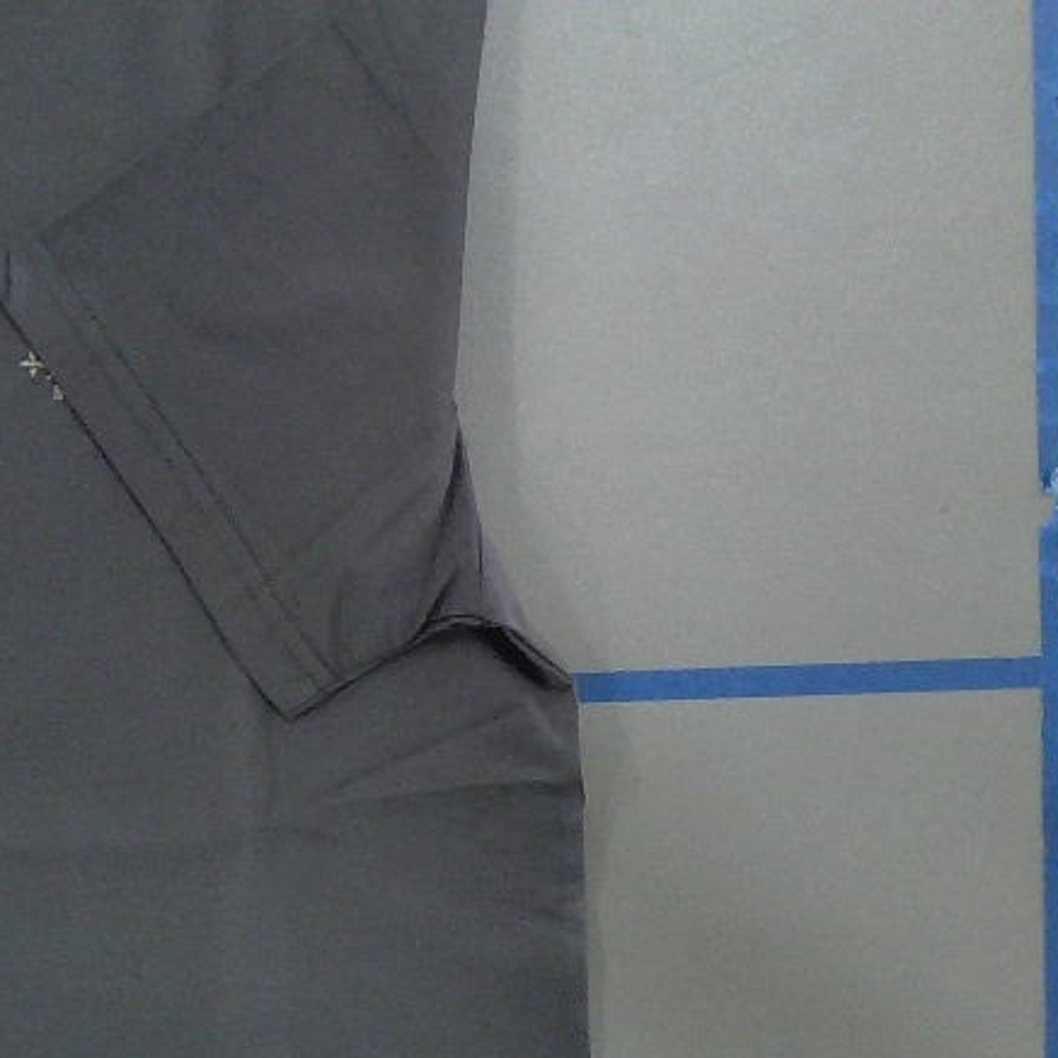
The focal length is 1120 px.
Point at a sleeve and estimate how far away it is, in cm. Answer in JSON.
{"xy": [243, 308], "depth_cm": 35.5}
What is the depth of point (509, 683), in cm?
35.3
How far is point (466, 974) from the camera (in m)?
0.362
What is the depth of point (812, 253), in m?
0.349
